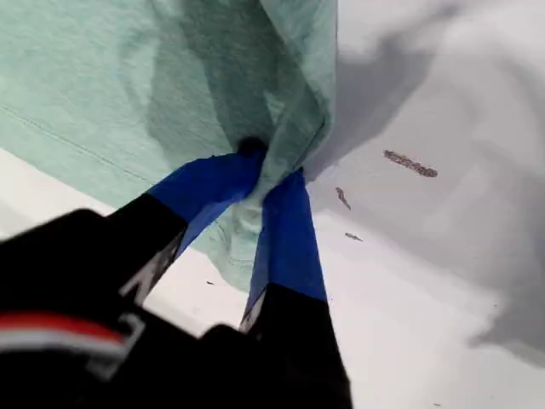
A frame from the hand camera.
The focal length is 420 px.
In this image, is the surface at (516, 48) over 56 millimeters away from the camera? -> Yes.
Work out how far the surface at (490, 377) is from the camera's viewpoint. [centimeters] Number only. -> 18.7
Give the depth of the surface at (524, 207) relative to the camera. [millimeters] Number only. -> 131
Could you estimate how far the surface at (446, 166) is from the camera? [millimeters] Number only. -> 133
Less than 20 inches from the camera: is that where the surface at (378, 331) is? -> Yes.
